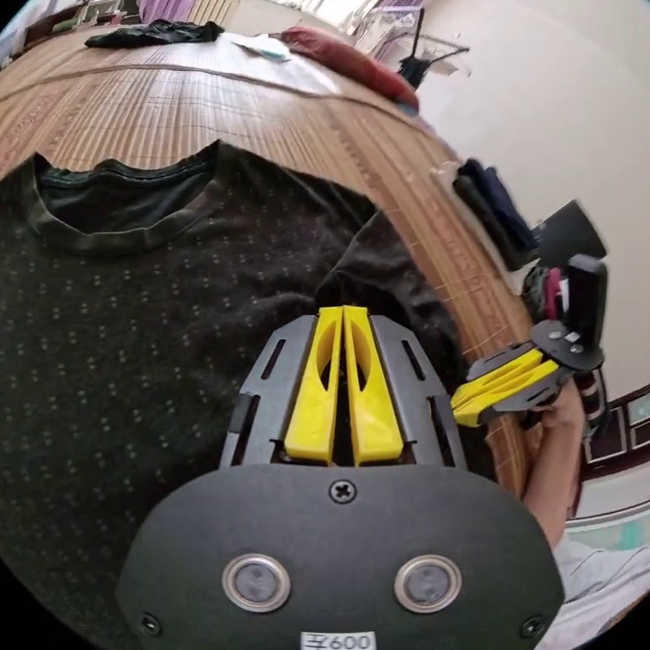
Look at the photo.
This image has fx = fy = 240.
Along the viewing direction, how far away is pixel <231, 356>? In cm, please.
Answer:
~15.7 centimetres.
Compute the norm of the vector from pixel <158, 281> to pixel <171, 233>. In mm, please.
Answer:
~41 millimetres.
